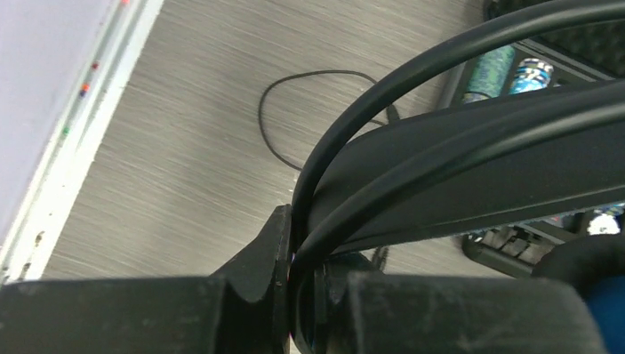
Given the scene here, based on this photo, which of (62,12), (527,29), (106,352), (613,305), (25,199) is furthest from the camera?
(25,199)

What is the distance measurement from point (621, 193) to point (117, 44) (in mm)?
560

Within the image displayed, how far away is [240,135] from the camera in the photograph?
49.1 cm

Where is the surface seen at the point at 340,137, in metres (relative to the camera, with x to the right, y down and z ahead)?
(0.007, -0.011, 0.105)

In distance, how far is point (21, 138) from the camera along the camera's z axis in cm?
46.1

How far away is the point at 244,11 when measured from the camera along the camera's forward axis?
0.50 m

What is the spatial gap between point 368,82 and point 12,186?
1.567 feet

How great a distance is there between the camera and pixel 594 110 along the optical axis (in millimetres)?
67

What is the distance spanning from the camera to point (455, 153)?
0.239ft

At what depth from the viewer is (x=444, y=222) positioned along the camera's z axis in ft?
0.28

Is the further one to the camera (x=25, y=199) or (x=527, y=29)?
(x=25, y=199)

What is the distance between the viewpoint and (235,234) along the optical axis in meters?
0.49

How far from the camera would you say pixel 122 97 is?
0.48 m

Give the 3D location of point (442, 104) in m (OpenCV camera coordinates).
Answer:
(0.160, -0.090, 0.475)

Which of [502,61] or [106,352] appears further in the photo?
[502,61]

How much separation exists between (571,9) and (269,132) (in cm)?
43.1

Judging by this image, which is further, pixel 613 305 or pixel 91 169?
pixel 91 169

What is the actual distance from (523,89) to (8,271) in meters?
0.68

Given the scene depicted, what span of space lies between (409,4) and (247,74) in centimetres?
24.0

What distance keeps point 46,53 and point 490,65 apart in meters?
0.53

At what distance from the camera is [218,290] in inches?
1.38

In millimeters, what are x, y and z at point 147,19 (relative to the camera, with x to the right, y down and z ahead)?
(-214, -204, 487)

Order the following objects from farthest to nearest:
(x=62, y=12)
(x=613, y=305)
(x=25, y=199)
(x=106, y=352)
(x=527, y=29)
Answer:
(x=25, y=199) → (x=62, y=12) → (x=613, y=305) → (x=527, y=29) → (x=106, y=352)
